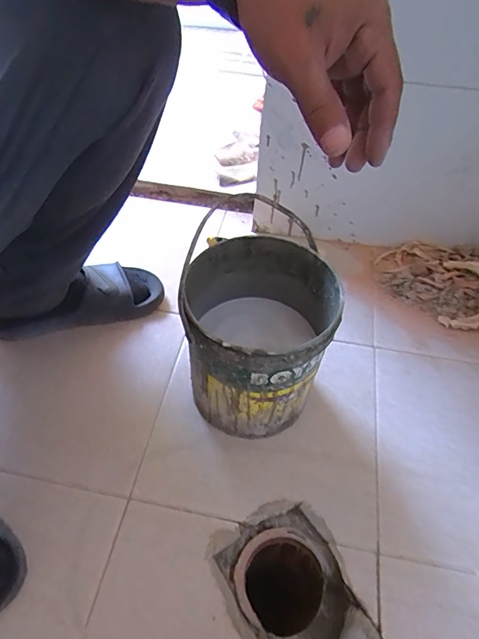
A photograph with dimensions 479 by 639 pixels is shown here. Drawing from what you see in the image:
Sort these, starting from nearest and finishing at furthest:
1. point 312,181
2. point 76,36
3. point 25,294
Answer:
point 76,36 < point 25,294 < point 312,181

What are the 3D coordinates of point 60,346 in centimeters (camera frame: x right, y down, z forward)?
(-28.1, 4.3, 62.5)

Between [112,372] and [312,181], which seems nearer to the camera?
[112,372]

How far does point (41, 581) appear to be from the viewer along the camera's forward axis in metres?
0.416

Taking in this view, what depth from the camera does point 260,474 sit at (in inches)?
19.92

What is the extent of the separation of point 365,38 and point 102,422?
49.8 centimetres

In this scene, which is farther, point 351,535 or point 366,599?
point 351,535

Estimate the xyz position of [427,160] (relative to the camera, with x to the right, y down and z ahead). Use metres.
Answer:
(0.308, -0.258, 0.689)

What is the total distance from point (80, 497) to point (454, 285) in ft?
2.260

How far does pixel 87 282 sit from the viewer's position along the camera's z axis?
628mm

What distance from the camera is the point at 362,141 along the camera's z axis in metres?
0.301

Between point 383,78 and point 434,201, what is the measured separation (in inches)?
21.86

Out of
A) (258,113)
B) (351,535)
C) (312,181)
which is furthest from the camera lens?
(258,113)

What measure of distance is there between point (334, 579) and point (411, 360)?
13.40 inches

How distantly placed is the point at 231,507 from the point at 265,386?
0.167 m

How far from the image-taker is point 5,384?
583 millimetres

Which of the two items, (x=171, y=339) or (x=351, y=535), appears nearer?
(x=351, y=535)

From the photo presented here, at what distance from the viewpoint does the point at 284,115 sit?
0.678 meters

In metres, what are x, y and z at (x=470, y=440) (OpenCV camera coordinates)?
(0.316, 0.167, 0.553)

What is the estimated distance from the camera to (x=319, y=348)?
0.400 m

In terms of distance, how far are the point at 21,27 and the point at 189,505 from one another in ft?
1.643

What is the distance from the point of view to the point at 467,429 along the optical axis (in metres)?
0.566

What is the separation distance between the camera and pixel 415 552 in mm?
459
